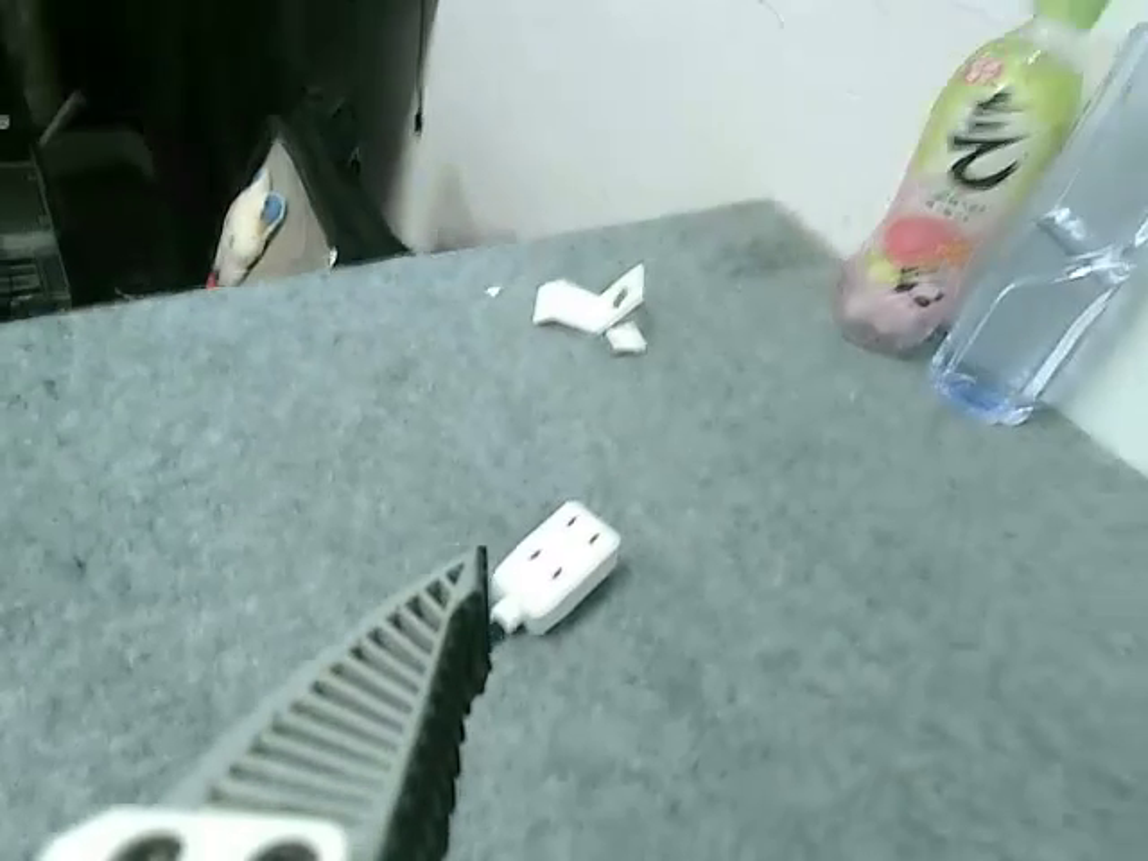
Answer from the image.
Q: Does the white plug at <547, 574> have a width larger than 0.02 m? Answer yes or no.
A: yes
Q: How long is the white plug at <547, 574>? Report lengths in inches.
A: roughly 2 in
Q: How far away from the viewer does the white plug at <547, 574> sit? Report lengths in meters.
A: roughly 0.32 m
